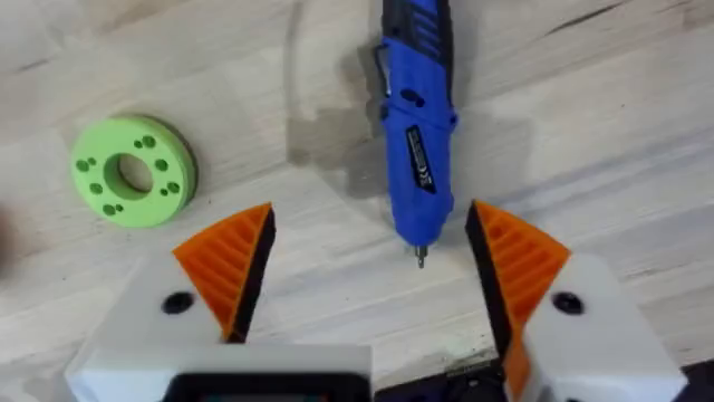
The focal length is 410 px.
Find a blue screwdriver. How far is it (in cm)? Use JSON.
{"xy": [415, 124], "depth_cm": 27.9}
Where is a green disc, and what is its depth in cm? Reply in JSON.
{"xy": [135, 171], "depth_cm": 33.2}
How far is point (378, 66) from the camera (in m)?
0.28
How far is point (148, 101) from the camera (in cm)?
31.5
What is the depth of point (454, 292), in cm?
37.4
